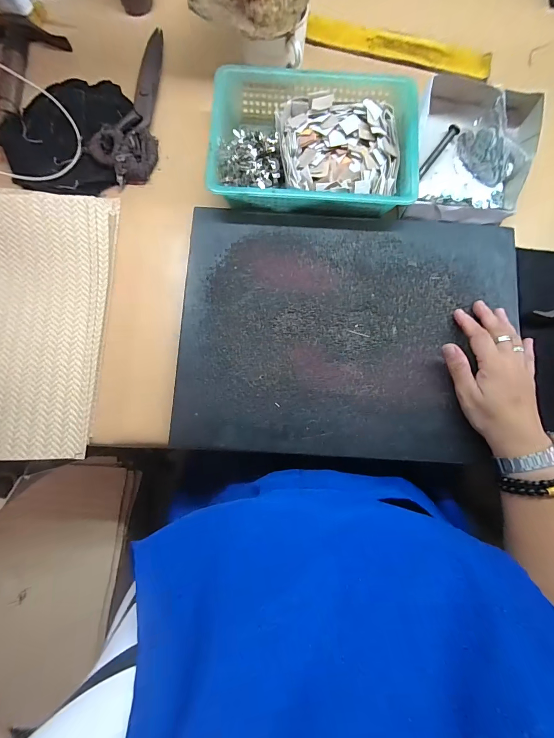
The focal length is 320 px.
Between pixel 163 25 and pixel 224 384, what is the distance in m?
0.54

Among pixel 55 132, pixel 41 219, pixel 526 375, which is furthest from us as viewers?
pixel 55 132

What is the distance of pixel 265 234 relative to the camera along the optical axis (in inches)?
15.62

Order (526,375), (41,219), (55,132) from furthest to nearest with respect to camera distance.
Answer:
(55,132)
(41,219)
(526,375)

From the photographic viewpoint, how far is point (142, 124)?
424mm

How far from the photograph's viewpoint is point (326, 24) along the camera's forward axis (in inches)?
18.56

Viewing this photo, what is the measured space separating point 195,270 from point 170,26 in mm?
386

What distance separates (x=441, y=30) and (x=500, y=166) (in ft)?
1.16

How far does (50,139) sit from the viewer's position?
0.43 metres

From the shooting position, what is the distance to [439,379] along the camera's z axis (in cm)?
36.8

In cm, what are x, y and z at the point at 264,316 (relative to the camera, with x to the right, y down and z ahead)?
(-1.5, -6.3, 38.4)

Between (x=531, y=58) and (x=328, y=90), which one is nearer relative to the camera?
(x=328, y=90)

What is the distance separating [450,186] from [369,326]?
8.66 inches

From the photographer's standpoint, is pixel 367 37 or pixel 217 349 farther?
pixel 367 37

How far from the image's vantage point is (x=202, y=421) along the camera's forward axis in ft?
1.19

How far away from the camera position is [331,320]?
0.38 meters

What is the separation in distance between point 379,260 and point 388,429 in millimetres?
205

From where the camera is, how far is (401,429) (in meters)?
0.36

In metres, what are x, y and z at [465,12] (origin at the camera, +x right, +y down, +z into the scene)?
(0.309, -0.585, 0.523)

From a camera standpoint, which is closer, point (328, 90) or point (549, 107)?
point (328, 90)

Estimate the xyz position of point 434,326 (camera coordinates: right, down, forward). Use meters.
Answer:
(0.188, -0.051, 0.382)

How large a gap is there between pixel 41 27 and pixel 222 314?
0.50 meters

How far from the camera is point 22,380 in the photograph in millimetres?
367
